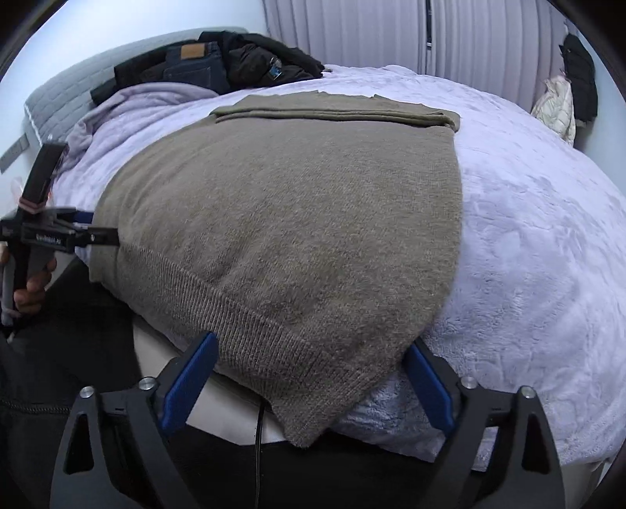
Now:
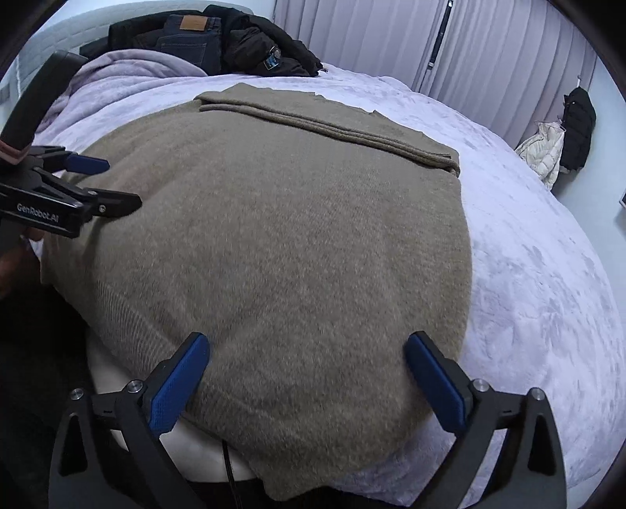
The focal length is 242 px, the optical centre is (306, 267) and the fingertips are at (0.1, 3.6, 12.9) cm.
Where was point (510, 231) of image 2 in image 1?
[511, 164]
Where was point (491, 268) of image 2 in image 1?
[486, 187]
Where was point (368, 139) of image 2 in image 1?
[364, 114]
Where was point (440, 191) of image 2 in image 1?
[431, 140]
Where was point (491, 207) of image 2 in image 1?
[491, 148]
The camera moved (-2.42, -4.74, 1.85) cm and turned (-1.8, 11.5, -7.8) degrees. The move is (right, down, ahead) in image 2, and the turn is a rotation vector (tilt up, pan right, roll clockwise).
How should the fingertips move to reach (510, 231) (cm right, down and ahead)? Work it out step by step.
Match in image 1: (511, 164)
Lens distortion: too large to triangulate
Depth by eye ≈ 18.3 cm
Right of the camera ≈ 21.4 cm
Down from the camera ≈ -3.8 cm
Offset = (right, down, depth) - fingertips = (21.4, -3.8, 18.3) - (0.1, 3.6, 12.9) = (21.3, -7.4, 5.4) cm
Between the fingers? no
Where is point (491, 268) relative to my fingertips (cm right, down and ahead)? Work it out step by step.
Match in image 1: (486, 187)
Lens distortion: significant, but it mostly cancels in the depth
With the camera's turn undone = (486, 187) rotated by (1.8, -11.5, 7.8) degrees = (429, 208)
Disparity in x = 429 - 491 = -62 px
Pixels from centre = 429 - 306 = 123 px
Depth = (focal length × move right - pixels from centre × move ahead) / disparity = (242 × (-2.42) - 123 × 1.85) / (-62) = (-585.64 - 227.55) / (-62) = -813.19 / (-62) = 13.1 cm
Right of the camera ≈ 12.8 cm
Down from the camera ≈ 0.1 cm
Offset = (right, down, depth) - fingertips = (12.8, 0.1, 13.1) - (0.1, 3.6, 12.9) = (12.7, -3.5, 0.2) cm
Between the fingers? no
